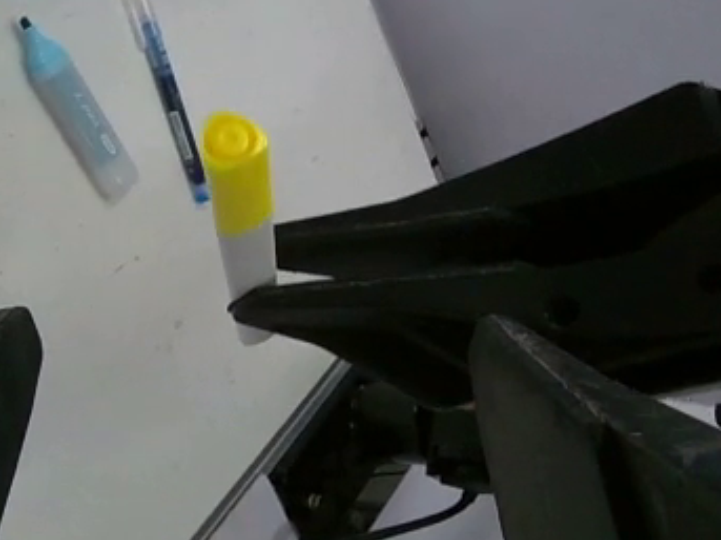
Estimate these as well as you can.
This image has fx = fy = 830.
whether point (694, 64) is farther from the viewer than point (284, 406)
(Y/N)
Answer: Y
Tell me the distance between point (410, 354) and point (289, 104). [metres]
Answer: 0.384 m
Work out how far point (194, 164) is from the camera's viewpoint. [metres]
Answer: 0.494 m
Find the distance between point (284, 406) and point (694, 64). [metres]
Answer: 0.414 m
Of point (32, 351) and point (581, 150), which is a longer way from the camera?
Answer: Point (581, 150)
Of point (289, 104) and point (410, 354), which one is farther from the camera?
Answer: Point (289, 104)
I'm wondering how far point (32, 351) is from point (194, 164). [metres]
Answer: 0.360 m
